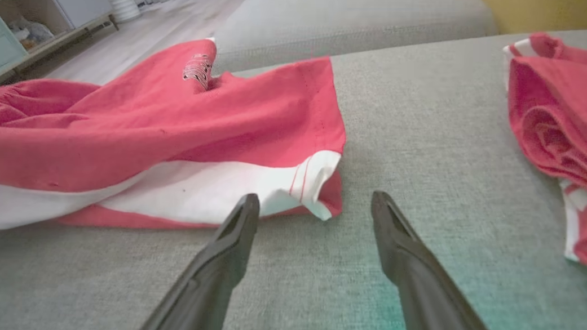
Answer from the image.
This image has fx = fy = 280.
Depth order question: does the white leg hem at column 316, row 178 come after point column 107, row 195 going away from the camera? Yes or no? No
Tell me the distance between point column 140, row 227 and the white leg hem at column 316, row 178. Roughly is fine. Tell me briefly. 106 millimetres
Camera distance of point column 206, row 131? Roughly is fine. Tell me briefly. About 144 millimetres from the camera.
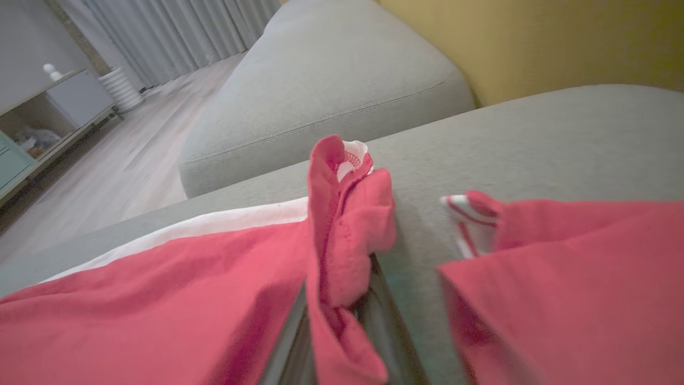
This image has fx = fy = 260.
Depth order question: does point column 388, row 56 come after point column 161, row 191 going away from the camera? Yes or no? No
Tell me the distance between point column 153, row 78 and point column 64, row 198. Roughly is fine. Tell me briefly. 2301 millimetres
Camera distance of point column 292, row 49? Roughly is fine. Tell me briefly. About 686 millimetres from the camera.
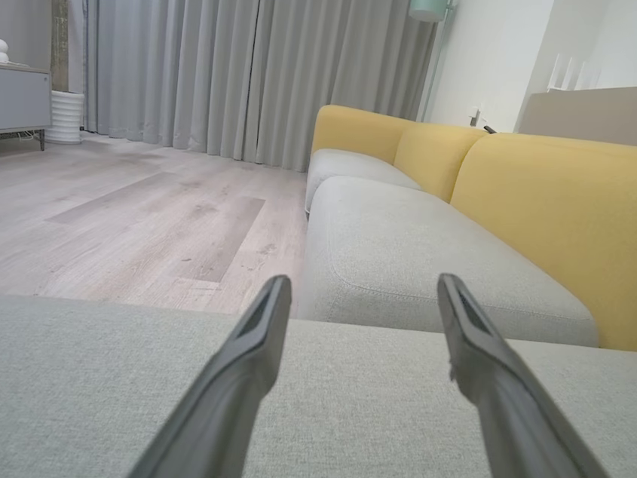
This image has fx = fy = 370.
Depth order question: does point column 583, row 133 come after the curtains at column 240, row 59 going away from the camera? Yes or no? No
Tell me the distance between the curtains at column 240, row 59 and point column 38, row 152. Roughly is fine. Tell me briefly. 1721 millimetres
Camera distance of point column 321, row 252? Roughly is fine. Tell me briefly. About 775 millimetres from the camera.
